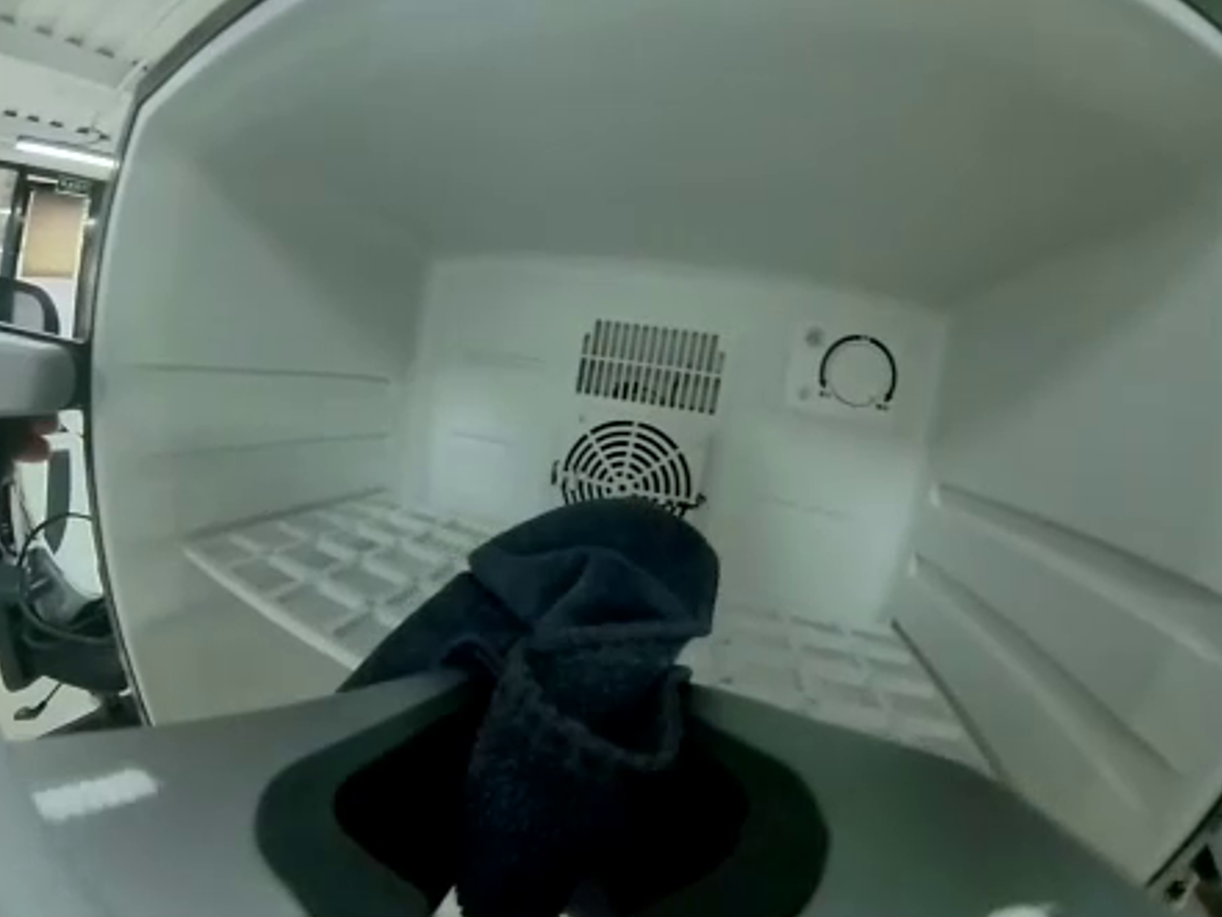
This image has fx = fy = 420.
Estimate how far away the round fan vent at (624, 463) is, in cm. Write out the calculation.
Actual size: about 7.4 cm
Opposite edges: (567, 459), (689, 468)
Size in pixels = sqrt((689 - 567)^2 + (468 - 459)^2) = 122 px
Distance from the camera = focal length * actual size / size in pixels = 420 * 7.4 / 122 = 25.5 cm
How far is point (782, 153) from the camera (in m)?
0.109
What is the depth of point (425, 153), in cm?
14.6
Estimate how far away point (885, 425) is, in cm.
20.1
